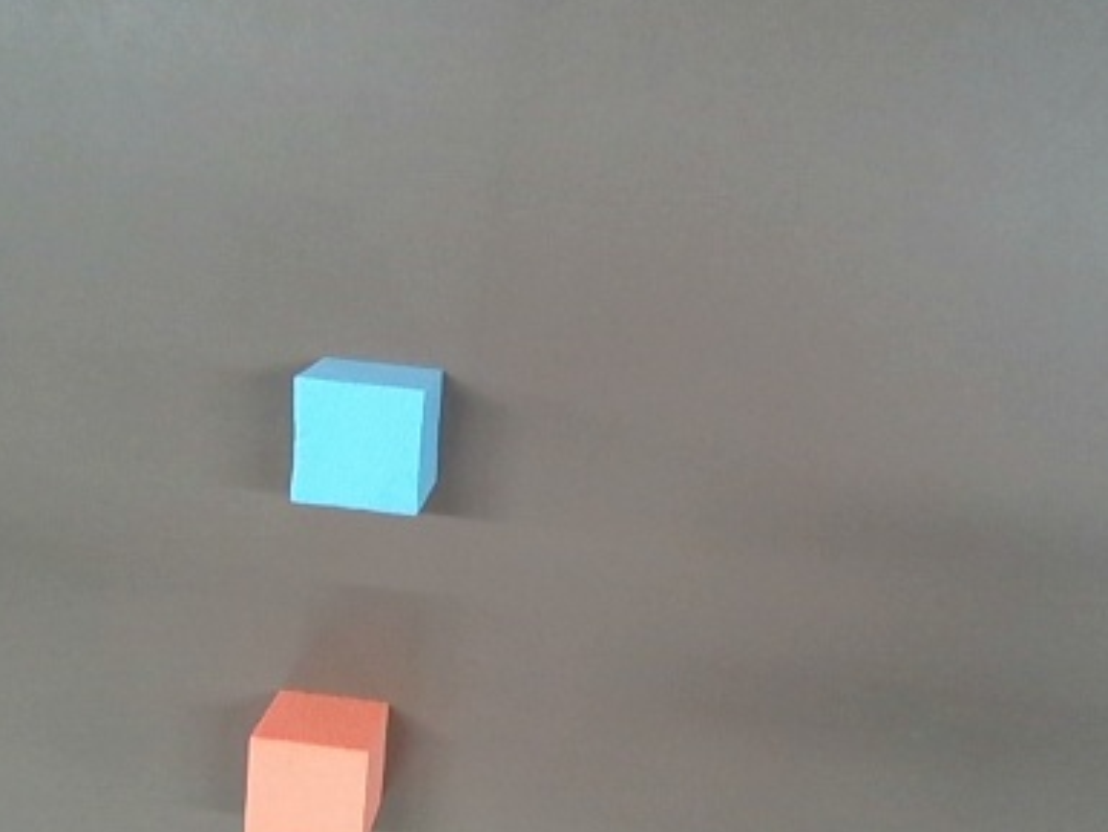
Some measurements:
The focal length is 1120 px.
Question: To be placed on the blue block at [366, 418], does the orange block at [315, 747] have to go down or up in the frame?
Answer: up

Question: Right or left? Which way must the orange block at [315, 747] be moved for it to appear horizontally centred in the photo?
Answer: right

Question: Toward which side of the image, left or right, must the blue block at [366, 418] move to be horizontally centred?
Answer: right

